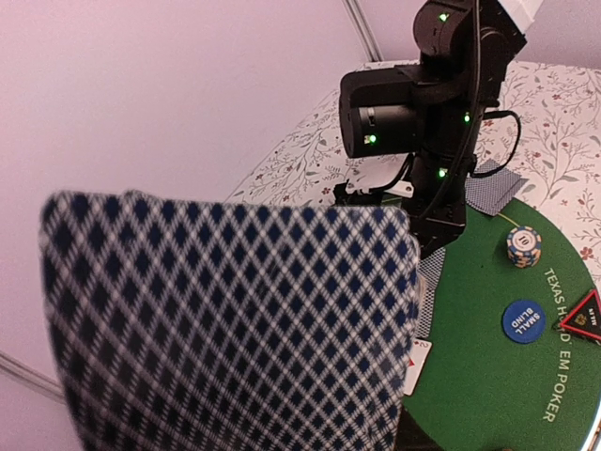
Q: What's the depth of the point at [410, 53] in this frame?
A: 78.5 cm
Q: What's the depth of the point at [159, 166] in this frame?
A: 57.0 cm
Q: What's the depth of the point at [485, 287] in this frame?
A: 30.9 cm
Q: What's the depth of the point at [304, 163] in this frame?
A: 63.7 cm
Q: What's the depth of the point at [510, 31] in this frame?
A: 16.7 cm
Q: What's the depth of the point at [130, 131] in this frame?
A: 51.5 cm
